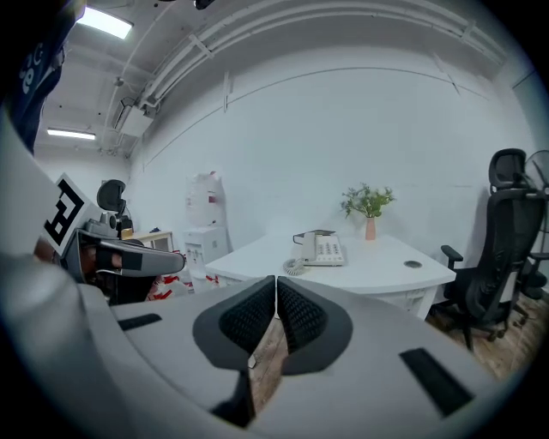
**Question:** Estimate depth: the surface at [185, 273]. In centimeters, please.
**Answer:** 109.8 centimeters

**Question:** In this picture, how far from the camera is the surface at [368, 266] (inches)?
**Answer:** 14.8 inches

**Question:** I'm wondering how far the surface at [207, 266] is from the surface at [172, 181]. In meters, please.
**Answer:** 1.725 meters

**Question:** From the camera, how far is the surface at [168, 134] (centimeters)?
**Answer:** 163.1 centimeters

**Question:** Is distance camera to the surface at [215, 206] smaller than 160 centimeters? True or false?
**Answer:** True

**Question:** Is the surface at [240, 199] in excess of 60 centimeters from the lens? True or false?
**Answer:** True

